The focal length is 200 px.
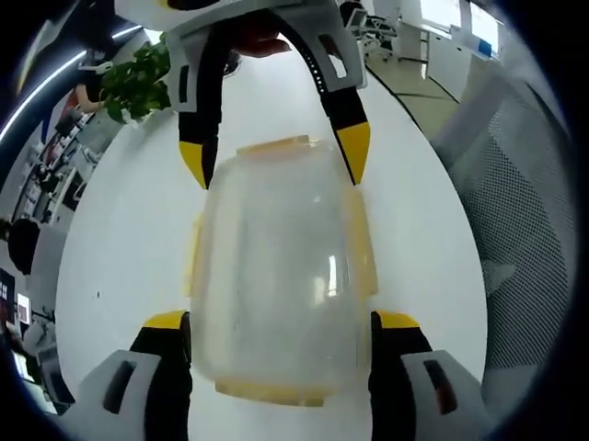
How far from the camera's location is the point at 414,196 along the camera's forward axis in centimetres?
17.8

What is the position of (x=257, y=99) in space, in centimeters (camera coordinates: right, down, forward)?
(-7.0, -25.7, 34.7)

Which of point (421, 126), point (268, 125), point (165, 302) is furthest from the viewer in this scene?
point (421, 126)

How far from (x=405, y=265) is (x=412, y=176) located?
105 millimetres

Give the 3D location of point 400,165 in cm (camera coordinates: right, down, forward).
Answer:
(13.1, -6.7, 19.8)

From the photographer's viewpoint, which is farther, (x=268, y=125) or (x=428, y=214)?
(x=268, y=125)

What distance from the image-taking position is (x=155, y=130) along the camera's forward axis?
0.459m

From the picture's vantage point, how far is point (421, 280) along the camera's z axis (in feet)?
0.465

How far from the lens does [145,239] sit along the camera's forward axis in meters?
0.249

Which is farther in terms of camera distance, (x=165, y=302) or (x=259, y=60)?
(x=259, y=60)

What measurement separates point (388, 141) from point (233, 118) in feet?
0.931

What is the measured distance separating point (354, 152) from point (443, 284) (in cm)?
14.5

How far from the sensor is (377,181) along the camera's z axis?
196 millimetres

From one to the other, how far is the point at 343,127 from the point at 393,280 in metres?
0.132

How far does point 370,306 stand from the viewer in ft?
0.466

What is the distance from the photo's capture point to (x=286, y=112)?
296mm

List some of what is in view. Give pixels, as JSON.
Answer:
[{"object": "white desk", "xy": [120, 239]}, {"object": "clear container", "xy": [281, 276]}, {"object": "yellow latches", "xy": [271, 393]}]

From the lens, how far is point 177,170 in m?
0.301
